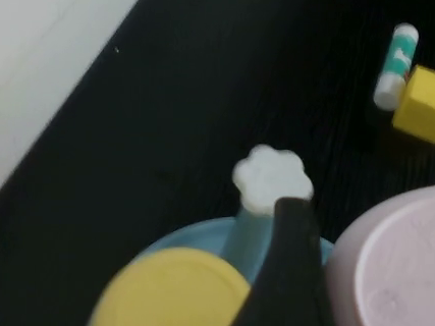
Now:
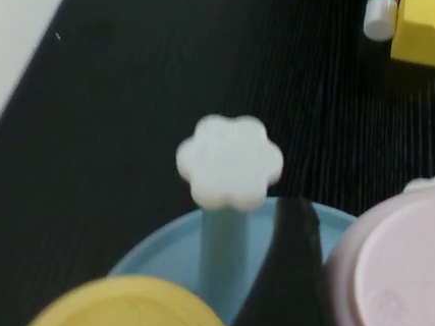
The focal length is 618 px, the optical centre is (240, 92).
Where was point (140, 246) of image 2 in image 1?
[161, 239]
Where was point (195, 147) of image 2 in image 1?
[251, 166]
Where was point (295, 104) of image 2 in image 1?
[307, 148]
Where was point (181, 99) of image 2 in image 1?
[212, 124]
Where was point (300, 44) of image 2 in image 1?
[318, 98]
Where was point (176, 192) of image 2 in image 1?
[197, 201]
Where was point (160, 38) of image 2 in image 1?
[202, 69]
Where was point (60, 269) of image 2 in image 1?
[93, 245]
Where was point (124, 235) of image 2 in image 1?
[149, 228]
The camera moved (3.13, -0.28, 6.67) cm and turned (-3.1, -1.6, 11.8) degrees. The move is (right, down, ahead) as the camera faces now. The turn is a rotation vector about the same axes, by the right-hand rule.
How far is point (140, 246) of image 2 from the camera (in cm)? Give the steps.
Same point in image 1: (161, 239)
Lens distortion: small
With the camera's turn undone = (161, 239) rotated by (3.1, 1.6, -11.8) degrees = (207, 215)
Disparity in x = 207 - 140 = 67 px
Pixels from centre = 207 - 240 = -33 px
Depth = (focal length · move right - pixels from centre · move ahead) / disparity = (618 · 3.13 - (-33) · 6.67) / 67 = (1934.34 - (-220.11)) / 67 = 2154.45 / 67 = 32.2 cm
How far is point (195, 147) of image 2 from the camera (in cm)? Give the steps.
Same point in image 1: (251, 166)
Lens distortion: small
With the camera's turn undone = (251, 166) rotated by (3.1, 1.6, -11.8) degrees = (279, 127)
Disparity in x = 279 - 195 = 84 px
Pixels from centre = 279 - 240 = 39 px
Depth = (focal length · move right - pixels from centre · move ahead) / disparity = (618 · 3.13 - 39 · 6.67) / 84 = (1934.34 - 260.13) / 84 = 1674.21 / 84 = 19.9 cm
